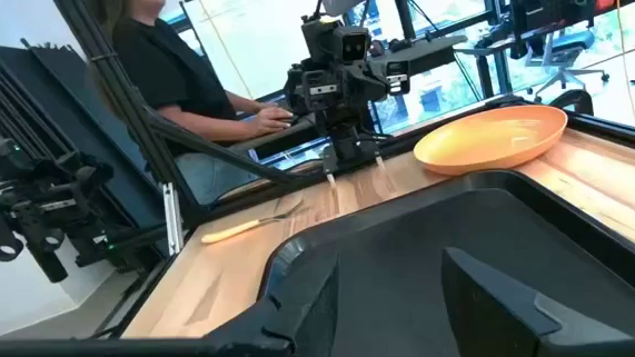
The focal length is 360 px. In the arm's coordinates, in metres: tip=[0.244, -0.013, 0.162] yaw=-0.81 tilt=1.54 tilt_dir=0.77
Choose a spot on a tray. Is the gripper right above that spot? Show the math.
Tray: at (488, 212)
Spot straight below the gripper: below the picture
Error right in the picture ~ 0.104 m
Error up in the picture ~ 0.315 m
Picture right, in the arm's axes = (cos(yaw), sin(yaw)) = (cos(-0.81), sin(-0.81)) = (0.689, -0.724)
Picture up, in the arm's axes = (-sin(yaw), cos(yaw)) = (0.724, 0.689)
Move = error right * picture right + error up * picture up = 0.104 * (0.689, -0.724) + 0.315 * (0.724, 0.689) = (0.300, 0.142) m
New position = tip + move = (0.244, -0.013) + (0.300, 0.142) = (0.544, 0.129) m
Length of the move = sqrt(0.300**2 + 0.142**2) = 0.332 m
Lined up (within 0.02 m)? 0.332 >= 0.02, so no
